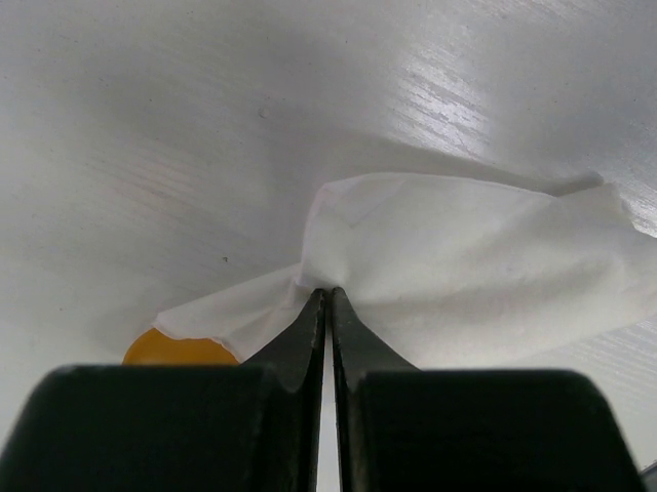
Q1. Would you say the spot at pixel (x=145, y=68) lies more than 300 mm from where the camera is? Answer yes or no.
A1. no

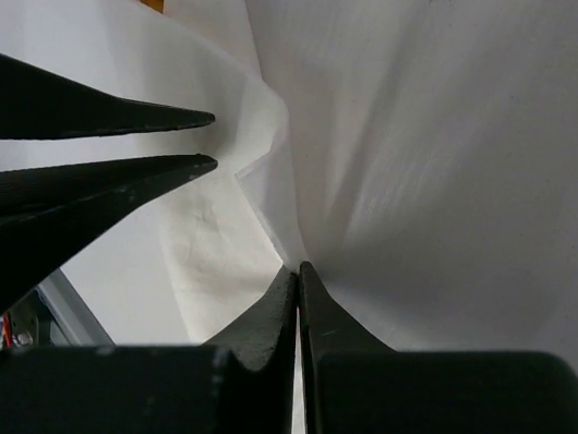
Q2. Would you say the spot at pixel (x=261, y=220) lies more than 270 mm from where the camera is? Answer yes or no.
A2. no

